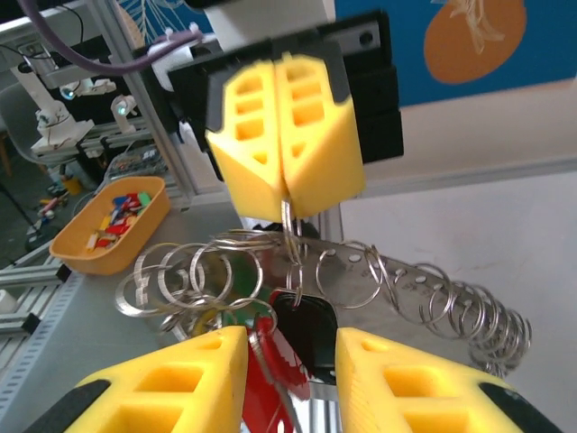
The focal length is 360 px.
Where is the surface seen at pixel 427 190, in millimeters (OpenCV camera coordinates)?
(273, -50, 684)

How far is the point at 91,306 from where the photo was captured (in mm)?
631

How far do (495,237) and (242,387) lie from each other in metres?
0.593

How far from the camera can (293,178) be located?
0.099 meters

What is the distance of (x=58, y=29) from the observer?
69.3 cm

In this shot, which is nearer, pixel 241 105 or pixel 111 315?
pixel 241 105

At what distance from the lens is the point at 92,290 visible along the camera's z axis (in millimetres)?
662

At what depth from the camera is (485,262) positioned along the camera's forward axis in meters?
0.538

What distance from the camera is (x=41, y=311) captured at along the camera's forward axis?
0.651 metres

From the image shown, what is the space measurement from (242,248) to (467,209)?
2.036ft

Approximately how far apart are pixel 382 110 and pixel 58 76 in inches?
31.19

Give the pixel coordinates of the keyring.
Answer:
(288, 221)

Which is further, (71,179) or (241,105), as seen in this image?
(71,179)

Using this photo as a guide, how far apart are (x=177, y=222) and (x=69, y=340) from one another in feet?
0.961

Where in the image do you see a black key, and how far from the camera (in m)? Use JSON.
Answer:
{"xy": [309, 329], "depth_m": 0.114}

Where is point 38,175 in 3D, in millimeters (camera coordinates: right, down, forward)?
(-2137, -353, 3019)

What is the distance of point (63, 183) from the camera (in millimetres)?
2698

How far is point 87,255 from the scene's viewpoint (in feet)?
2.385

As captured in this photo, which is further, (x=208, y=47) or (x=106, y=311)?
(x=106, y=311)
